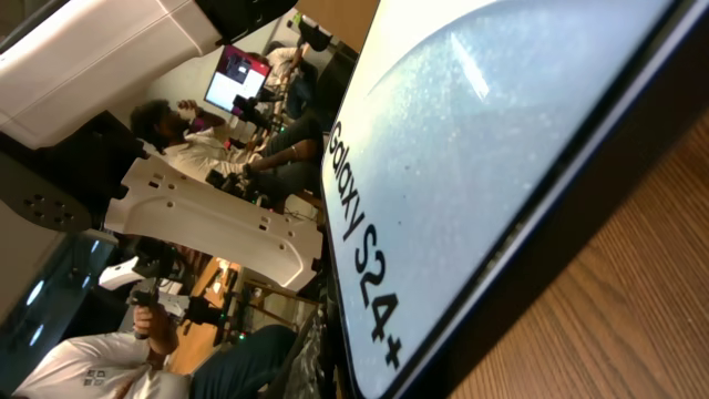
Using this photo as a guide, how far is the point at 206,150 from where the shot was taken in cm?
241.1

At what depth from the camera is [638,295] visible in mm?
270

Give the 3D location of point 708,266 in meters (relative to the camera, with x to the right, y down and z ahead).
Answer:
(0.244, 0.047, 0.243)

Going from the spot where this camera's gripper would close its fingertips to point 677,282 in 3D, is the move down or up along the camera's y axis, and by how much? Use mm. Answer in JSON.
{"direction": "down", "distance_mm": 25}

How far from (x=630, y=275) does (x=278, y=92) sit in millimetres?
3009

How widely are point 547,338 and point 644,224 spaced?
0.12 m

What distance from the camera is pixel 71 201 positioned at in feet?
0.92

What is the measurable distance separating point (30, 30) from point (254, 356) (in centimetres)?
114.2

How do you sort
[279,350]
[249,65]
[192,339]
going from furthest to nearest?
[249,65]
[192,339]
[279,350]

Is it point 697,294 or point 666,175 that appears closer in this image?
point 697,294

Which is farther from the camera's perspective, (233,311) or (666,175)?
(233,311)

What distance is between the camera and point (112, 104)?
0.24 meters

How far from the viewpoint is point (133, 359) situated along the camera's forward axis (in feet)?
3.75

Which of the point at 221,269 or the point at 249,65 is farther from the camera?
the point at 249,65

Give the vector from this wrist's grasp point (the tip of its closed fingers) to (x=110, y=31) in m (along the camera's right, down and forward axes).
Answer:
(-0.140, -0.132, 0.112)

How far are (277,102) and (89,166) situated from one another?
2825mm

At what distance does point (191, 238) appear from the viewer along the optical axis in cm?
33.4

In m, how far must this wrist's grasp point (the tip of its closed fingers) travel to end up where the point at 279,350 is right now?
1.20

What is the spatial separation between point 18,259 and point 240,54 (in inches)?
122.80

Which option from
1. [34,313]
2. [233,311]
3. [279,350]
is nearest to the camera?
[279,350]

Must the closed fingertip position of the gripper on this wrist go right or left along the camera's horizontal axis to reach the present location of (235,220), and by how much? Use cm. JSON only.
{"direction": "left", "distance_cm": 10.9}

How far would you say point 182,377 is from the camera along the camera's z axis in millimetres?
1213

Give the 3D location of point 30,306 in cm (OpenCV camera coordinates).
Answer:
(-324.8, 109.9, 360.5)

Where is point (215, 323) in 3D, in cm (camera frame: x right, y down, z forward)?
(-55.8, 51.4, 147.0)

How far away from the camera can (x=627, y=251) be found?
0.950 ft

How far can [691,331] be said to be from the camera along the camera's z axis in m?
0.24

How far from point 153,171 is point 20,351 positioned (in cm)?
462.3
